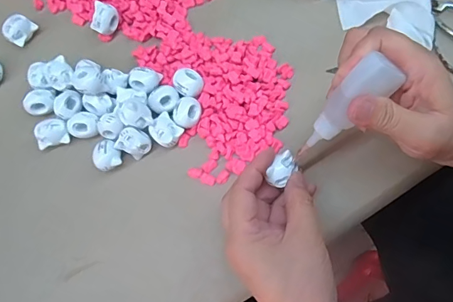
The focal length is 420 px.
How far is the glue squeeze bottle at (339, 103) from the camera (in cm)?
26.9
